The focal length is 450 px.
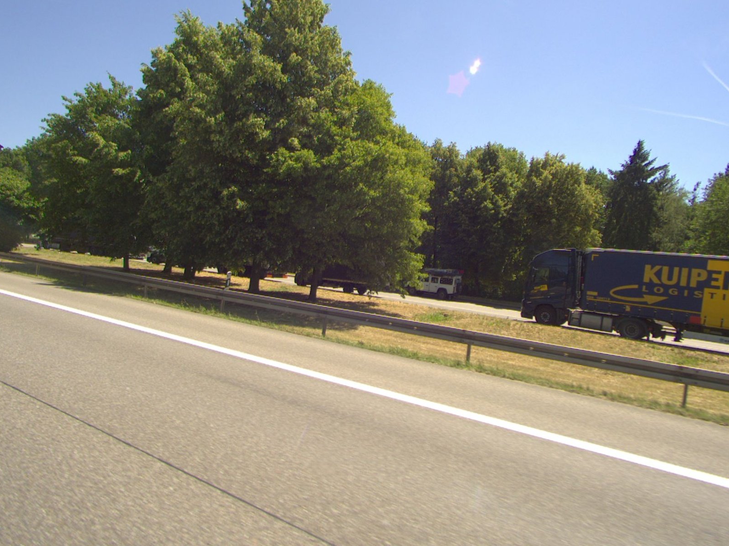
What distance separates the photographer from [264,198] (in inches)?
726

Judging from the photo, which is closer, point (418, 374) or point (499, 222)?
point (418, 374)

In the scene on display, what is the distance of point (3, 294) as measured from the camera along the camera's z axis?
1263cm

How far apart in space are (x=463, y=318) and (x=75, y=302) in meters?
16.4

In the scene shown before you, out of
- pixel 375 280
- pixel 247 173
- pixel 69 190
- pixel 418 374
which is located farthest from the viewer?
pixel 69 190

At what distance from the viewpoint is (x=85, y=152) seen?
25829 mm

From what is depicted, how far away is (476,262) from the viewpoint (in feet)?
130

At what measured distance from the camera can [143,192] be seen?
72.4 ft

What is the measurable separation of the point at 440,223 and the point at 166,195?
1073 inches

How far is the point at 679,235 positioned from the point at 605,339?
55150mm

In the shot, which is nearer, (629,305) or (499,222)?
(629,305)

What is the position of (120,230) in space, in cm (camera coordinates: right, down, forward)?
(-1276, -216, 2351)

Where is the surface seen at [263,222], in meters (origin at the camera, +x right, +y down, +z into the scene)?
(-4.56, -2.18, 20.26)

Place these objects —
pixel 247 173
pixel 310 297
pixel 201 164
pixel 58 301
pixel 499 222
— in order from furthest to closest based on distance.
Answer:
pixel 499 222
pixel 310 297
pixel 247 173
pixel 201 164
pixel 58 301

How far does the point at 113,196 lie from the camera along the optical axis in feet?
75.9

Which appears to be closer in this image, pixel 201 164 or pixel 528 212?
pixel 201 164

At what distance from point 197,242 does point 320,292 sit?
956cm

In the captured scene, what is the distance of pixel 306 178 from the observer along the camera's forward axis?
20417mm

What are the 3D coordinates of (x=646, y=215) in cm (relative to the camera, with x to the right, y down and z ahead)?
(3902, -762, 6252)

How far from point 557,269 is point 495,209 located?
1637 centimetres

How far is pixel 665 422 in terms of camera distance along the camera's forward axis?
22.4 feet

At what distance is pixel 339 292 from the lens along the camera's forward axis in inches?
1201

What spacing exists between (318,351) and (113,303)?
7720 mm
